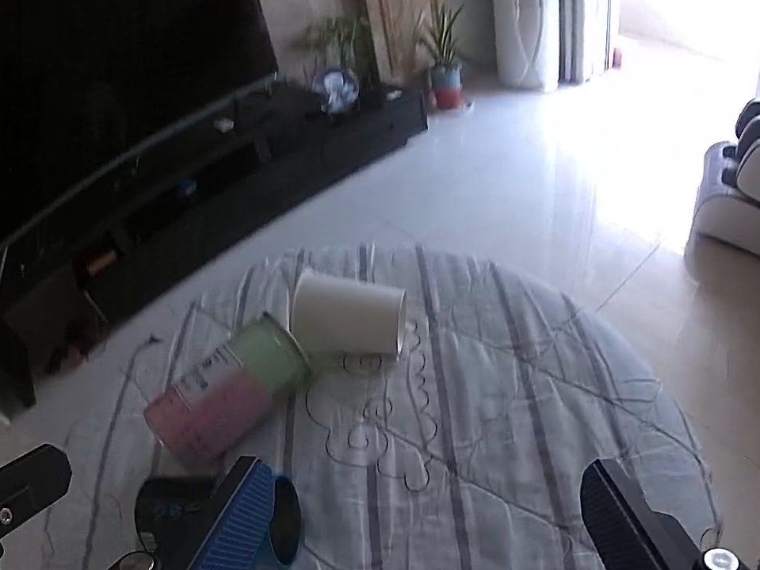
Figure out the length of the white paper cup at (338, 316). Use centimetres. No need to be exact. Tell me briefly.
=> At full length, the white paper cup at (338, 316) measures close to 9 centimeters.
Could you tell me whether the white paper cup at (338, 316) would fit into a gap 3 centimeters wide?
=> Nope
